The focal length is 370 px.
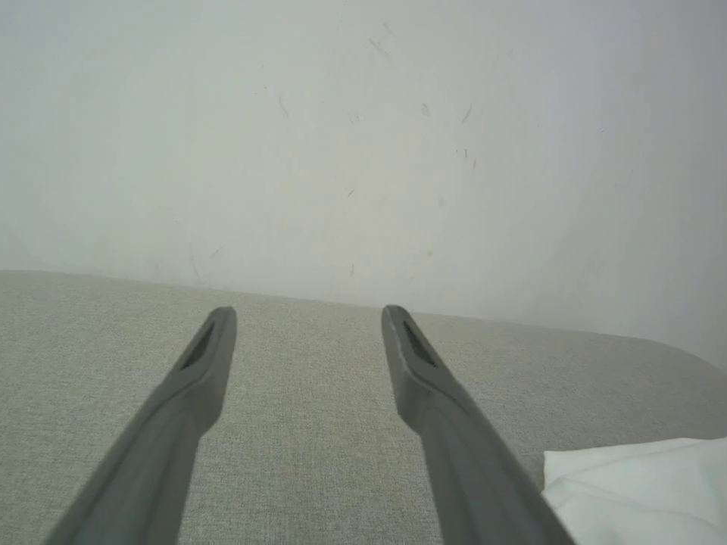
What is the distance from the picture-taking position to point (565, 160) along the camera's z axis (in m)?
0.605

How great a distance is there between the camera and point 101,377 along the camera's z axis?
0.266 m

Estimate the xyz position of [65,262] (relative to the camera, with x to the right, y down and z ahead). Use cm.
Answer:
(-46.9, -1.5, 53.5)

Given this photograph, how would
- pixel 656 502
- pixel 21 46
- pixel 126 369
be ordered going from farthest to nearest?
pixel 21 46 > pixel 126 369 > pixel 656 502

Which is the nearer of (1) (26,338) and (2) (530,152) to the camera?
(1) (26,338)

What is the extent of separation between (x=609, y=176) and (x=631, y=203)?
0.239 ft

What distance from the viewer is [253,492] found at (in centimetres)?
21.4

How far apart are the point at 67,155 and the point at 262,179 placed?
0.902ft

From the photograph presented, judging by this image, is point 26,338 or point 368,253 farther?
point 368,253

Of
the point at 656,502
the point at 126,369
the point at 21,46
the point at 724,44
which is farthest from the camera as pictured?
the point at 724,44

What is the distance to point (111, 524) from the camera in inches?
1.83

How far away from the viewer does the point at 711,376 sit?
20.30 inches

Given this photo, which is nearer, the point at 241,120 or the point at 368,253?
the point at 241,120

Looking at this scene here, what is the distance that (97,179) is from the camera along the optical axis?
1.615 ft

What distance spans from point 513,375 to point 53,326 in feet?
1.451

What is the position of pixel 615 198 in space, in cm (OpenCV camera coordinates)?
(41.4, -12.3, 65.1)

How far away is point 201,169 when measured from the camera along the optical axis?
1.685ft

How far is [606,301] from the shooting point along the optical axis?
2.459 ft

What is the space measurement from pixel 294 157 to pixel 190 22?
21.2 cm

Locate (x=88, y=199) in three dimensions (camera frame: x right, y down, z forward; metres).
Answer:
(-0.403, -0.108, 0.502)

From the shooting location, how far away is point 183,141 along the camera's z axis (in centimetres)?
49.2

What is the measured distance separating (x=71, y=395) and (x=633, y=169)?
0.792 metres
